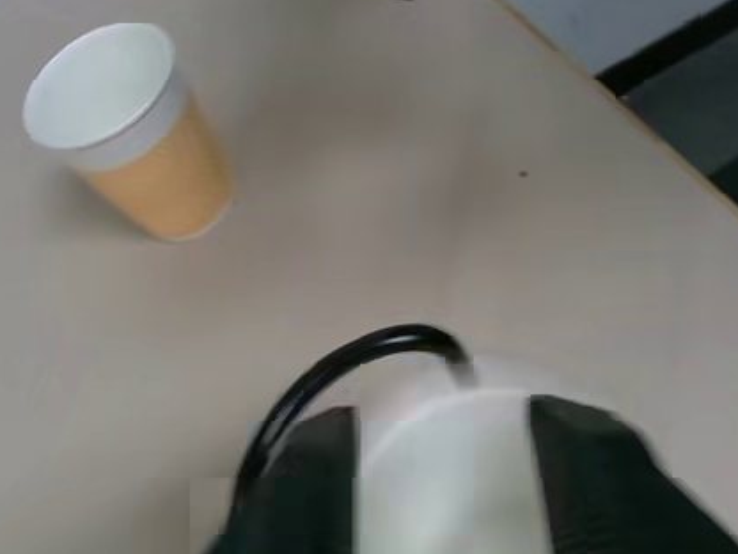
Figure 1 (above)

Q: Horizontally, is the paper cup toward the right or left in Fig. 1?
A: left
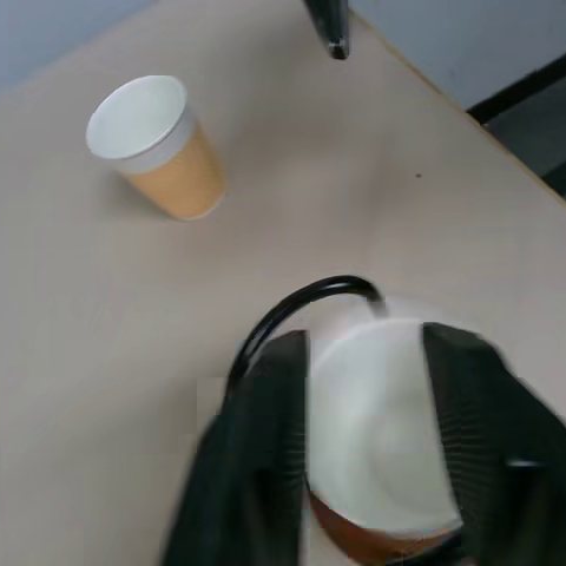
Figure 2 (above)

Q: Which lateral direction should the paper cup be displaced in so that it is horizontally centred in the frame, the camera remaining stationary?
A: right
